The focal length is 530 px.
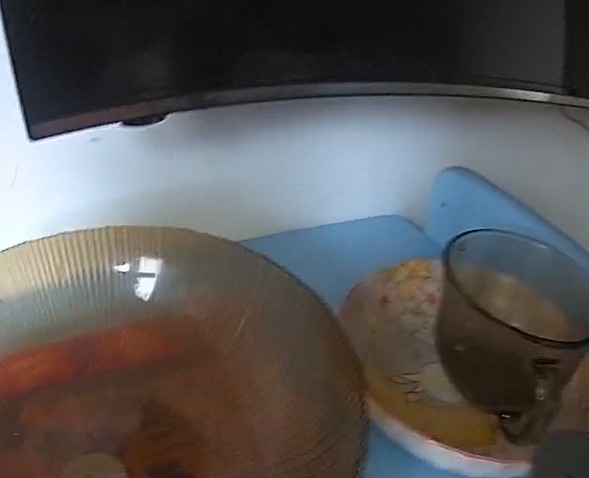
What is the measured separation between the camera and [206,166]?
0.420 m

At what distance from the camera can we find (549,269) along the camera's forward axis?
31.3cm

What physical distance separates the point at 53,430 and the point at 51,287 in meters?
0.092

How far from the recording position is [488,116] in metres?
0.517

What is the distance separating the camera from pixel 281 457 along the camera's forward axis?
245mm

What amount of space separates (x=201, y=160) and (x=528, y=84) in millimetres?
272

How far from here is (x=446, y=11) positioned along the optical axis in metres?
0.327

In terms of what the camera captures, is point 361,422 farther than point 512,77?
No

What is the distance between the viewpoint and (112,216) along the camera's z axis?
1.325 ft

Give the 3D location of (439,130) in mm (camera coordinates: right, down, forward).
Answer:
(143, -110, 500)

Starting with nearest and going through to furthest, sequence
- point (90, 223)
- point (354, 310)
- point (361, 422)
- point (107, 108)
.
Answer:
point (361, 422) < point (107, 108) < point (354, 310) < point (90, 223)

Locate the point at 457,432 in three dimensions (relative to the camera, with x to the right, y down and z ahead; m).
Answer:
(0.101, 0.107, 0.291)

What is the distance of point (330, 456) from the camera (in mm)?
210

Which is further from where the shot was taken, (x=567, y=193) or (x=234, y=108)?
(x=567, y=193)

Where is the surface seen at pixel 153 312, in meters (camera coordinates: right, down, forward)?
(-0.088, 0.045, 0.319)

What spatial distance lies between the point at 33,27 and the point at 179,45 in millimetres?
76

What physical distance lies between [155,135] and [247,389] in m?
0.209

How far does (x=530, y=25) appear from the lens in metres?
0.360

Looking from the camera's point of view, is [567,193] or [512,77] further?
[567,193]

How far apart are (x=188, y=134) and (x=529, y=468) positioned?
32.3cm

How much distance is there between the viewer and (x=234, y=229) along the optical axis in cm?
46.1

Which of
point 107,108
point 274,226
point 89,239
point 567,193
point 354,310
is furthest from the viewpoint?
point 567,193

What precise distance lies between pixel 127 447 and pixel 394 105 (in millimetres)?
361
